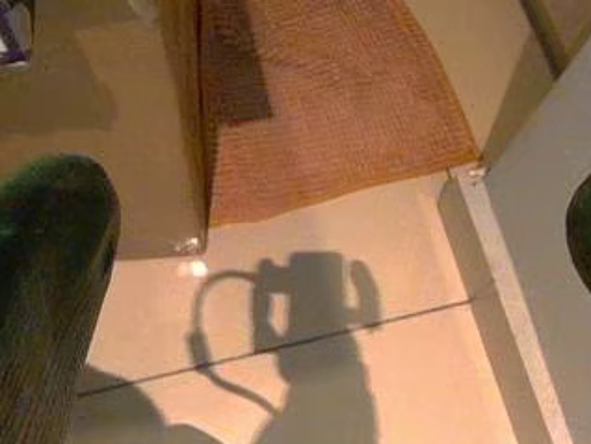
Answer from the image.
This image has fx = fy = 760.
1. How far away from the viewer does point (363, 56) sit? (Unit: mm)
It's roughly 903 mm from the lens.
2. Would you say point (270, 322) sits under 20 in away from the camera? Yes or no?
No
